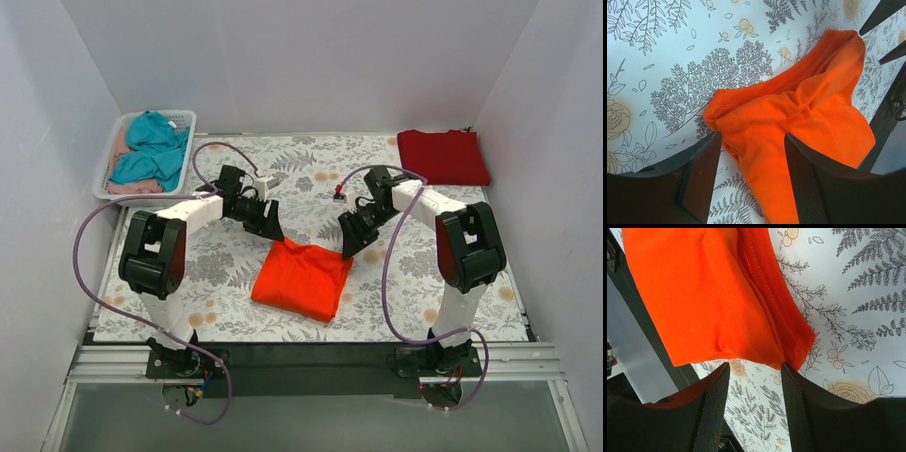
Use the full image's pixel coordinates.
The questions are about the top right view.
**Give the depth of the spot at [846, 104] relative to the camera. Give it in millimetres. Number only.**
270

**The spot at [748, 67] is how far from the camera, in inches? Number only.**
7.5

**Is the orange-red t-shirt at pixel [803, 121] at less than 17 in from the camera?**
Yes.

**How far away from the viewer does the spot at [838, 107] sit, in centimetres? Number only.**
25.3

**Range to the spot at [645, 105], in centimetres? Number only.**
14.4

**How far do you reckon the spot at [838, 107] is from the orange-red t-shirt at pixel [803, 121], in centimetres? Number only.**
7.9

